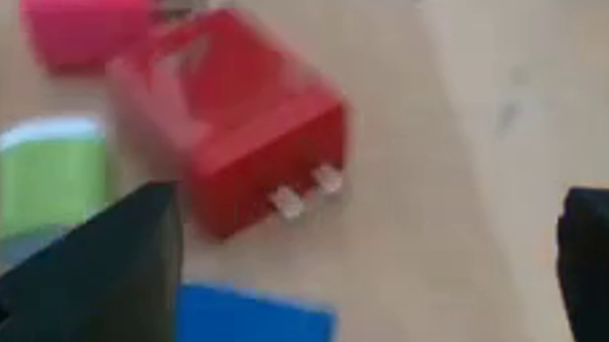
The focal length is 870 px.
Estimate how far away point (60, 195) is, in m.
0.208
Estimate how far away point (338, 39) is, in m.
0.291
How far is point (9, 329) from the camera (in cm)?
6.7
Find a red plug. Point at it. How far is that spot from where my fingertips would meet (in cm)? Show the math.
Where the fingertips would meet: pixel (366, 214), depth ≈ 10.9 cm
Red plug: pixel (238, 117), depth ≈ 22.7 cm
Forward = object depth - fingertip depth = 22.7 - 10.9 = 11.8 cm
Right of the fingertips ≈ -2.2 cm
Down from the fingertips ≈ -0.5 cm
Total distance = √(forward² + right² + down²) = √(11.8² + (-2.2)² + (-0.5)²) = 12.0 cm
